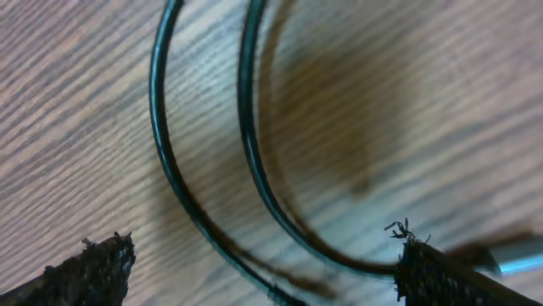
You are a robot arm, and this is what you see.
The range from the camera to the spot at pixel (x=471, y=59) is 4.0 inches.
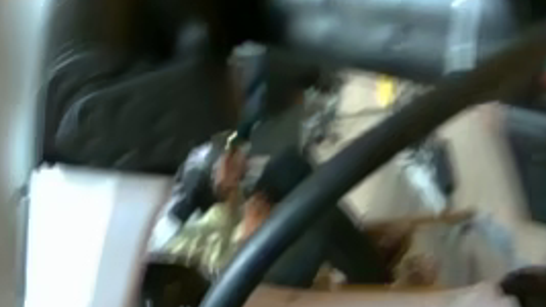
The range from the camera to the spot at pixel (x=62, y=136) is 8.5 inches.
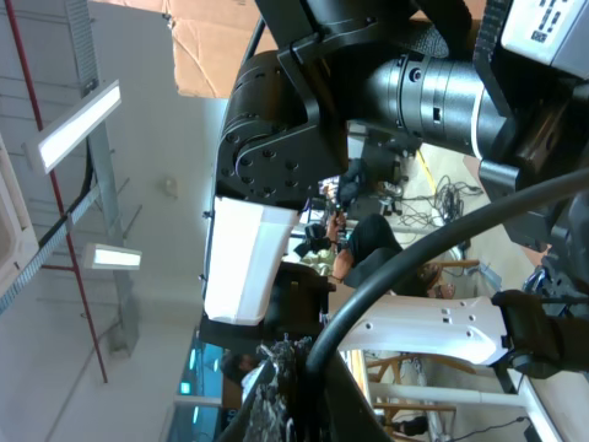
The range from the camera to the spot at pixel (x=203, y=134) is 149.0 inches.
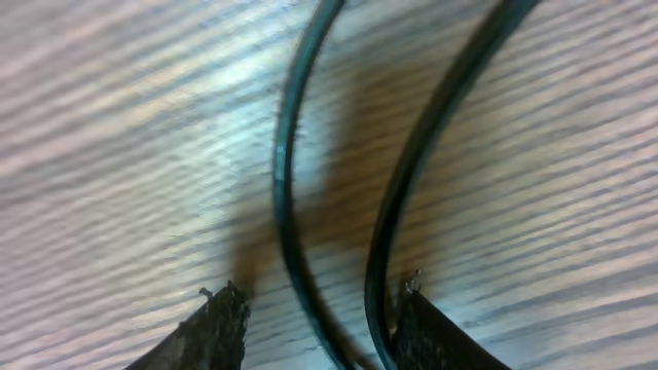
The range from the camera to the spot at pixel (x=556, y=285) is 3.6 inches.
